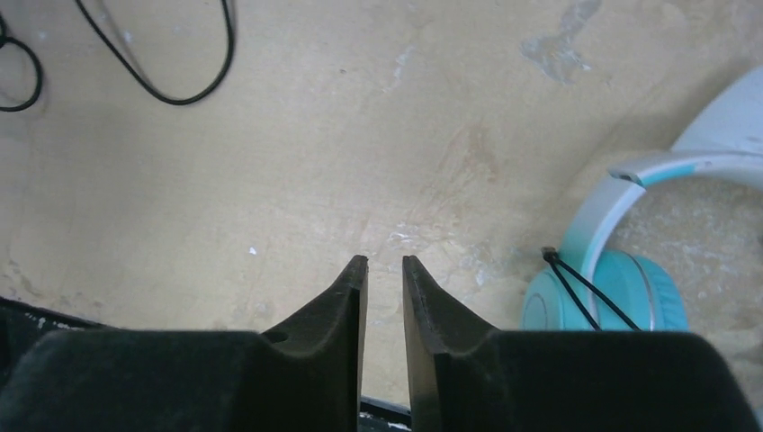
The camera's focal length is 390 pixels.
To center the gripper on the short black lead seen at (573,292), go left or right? Right.
